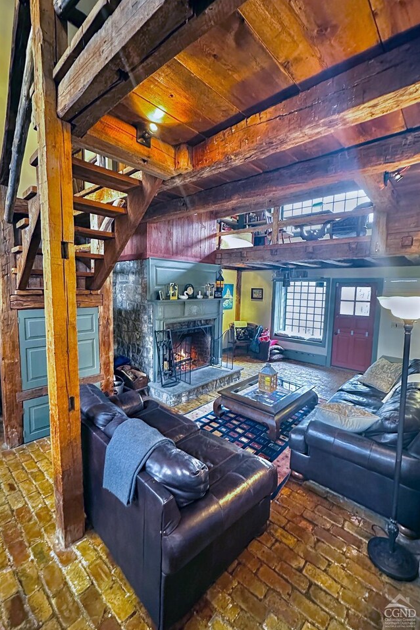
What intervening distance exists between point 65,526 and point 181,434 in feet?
3.40

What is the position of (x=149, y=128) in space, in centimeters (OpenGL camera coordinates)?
(-41, 127, -182)

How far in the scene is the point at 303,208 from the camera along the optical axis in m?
7.29

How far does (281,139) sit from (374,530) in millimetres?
2870

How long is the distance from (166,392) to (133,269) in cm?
215

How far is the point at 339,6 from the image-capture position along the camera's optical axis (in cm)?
103

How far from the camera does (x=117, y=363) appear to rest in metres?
4.68

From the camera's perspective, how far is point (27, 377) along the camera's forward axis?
10.2 feet

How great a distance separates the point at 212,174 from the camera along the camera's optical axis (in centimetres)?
208

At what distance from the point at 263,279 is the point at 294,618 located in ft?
22.4

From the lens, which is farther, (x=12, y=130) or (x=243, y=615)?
(x=12, y=130)

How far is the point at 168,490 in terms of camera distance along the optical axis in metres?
1.41

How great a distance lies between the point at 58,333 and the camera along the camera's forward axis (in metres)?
1.69

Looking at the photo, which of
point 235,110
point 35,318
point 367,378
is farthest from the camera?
point 367,378

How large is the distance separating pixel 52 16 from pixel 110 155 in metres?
0.69

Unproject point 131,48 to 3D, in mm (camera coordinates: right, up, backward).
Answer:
(-290, 982, -989)

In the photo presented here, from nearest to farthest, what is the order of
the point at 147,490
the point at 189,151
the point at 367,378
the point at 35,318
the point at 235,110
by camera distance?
the point at 147,490 → the point at 235,110 → the point at 189,151 → the point at 35,318 → the point at 367,378

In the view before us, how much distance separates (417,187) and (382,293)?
136 inches

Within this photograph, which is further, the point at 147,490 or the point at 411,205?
the point at 411,205

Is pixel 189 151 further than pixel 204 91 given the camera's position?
Yes

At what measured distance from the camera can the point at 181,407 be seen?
4179 millimetres

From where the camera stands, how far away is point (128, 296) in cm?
485

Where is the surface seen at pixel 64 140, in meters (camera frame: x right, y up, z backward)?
(-0.87, 1.05, -1.61)
